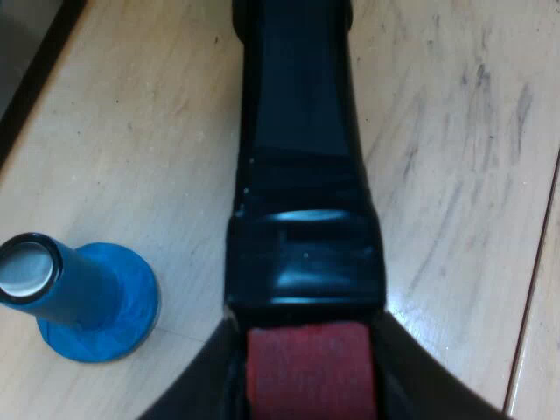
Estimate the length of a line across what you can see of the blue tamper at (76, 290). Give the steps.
Actual size ~ 4.6 cm
Edges: (68, 357), (83, 246)
Apparent size = sqrt((83 - 68)**2 + (357 - 246)**2) = 112 px
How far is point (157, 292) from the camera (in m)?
0.229
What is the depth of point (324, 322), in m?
0.084
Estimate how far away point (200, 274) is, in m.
0.236
